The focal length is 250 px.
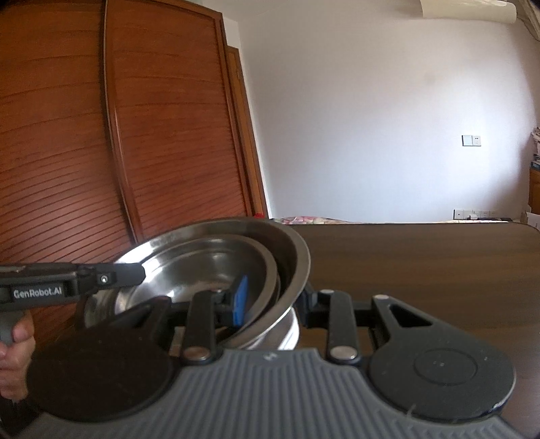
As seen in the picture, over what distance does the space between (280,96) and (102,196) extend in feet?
5.858

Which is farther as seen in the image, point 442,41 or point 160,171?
point 442,41

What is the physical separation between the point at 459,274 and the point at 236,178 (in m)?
1.209

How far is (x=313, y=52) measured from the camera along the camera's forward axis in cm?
173.5

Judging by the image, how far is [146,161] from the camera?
0.868 m

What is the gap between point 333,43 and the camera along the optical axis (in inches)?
63.58

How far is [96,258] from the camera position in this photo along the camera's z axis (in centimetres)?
71.4

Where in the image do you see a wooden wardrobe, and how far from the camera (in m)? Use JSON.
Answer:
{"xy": [118, 135], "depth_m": 0.738}

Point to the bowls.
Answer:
[293,261]

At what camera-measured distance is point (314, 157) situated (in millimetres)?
2071

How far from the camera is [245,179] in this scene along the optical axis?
135.5 centimetres

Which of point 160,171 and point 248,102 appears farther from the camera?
point 248,102

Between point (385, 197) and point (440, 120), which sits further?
point (385, 197)

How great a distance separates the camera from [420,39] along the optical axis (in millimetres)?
1242

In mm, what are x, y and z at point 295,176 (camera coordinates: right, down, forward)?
(205, -411, 2229)

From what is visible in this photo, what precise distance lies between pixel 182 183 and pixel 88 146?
447 mm

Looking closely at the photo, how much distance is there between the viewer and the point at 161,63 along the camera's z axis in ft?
2.840

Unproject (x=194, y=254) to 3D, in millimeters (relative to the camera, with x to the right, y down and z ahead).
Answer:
(-57, 24, 177)

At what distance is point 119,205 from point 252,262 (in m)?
0.847
